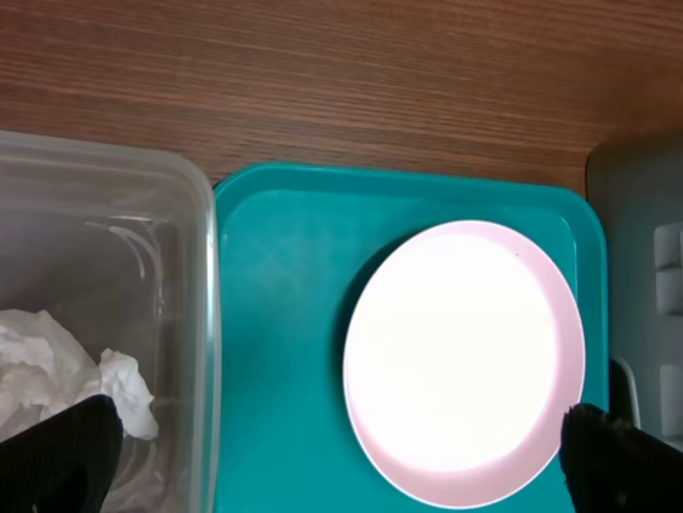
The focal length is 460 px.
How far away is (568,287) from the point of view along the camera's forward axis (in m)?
0.33

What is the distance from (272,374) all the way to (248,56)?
0.651 feet

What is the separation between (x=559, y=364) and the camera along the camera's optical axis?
343 mm

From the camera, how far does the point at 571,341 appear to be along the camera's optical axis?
1.109 ft

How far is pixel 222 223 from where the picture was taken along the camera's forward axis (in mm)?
275

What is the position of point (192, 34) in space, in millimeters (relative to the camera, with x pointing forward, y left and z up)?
(280, 91, 135)

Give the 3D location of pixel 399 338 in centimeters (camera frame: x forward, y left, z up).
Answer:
(30.8, -3.8, -5.4)

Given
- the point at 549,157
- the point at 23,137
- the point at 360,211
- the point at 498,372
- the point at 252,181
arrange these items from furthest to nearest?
the point at 549,157 > the point at 498,372 > the point at 360,211 > the point at 252,181 > the point at 23,137

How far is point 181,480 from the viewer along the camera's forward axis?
25.4 cm

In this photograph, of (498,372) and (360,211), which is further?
(498,372)

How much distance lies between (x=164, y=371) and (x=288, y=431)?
0.08 m

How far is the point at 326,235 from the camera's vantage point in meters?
0.30

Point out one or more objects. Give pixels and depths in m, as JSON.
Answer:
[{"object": "teal tray", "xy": [286, 314], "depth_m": 0.288}, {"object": "crumpled white napkin", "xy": [16, 376], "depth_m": 0.196}, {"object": "pale pink plate", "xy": [463, 362], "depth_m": 0.323}]

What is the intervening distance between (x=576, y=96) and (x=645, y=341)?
0.656ft

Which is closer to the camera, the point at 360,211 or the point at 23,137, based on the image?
the point at 23,137

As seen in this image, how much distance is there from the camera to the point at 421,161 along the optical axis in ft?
1.07

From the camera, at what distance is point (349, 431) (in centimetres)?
29.6

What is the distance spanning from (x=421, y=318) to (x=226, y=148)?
168 mm
